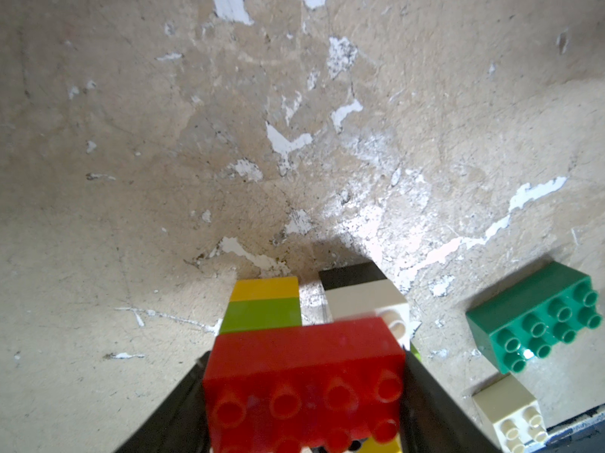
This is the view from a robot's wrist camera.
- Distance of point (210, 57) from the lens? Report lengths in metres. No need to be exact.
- About 0.11 m
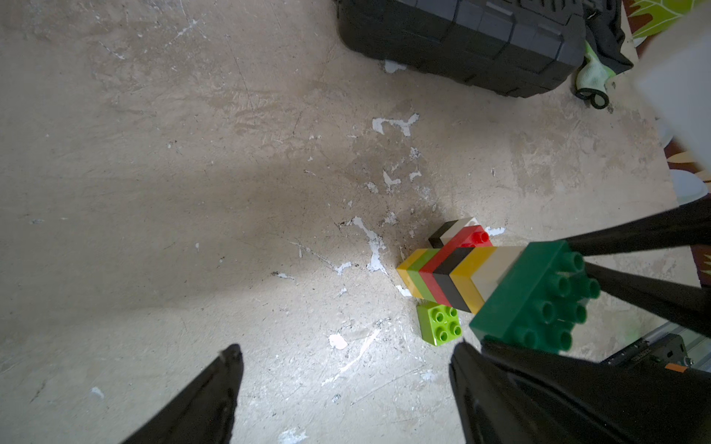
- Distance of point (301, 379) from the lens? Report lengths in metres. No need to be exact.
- About 0.20 m
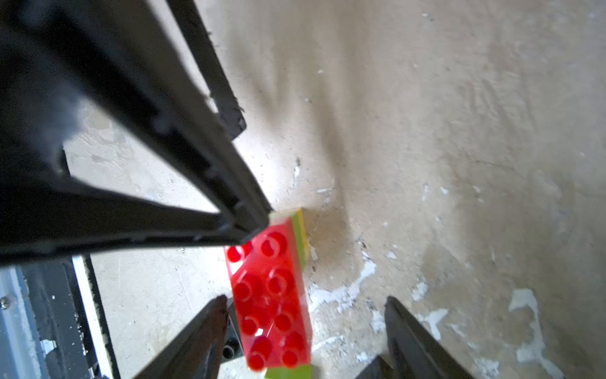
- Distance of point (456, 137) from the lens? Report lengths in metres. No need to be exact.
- About 0.14 m
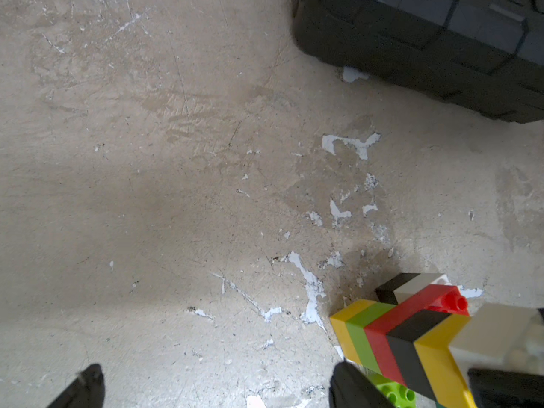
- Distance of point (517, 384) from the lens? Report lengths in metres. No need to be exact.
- About 0.11 m
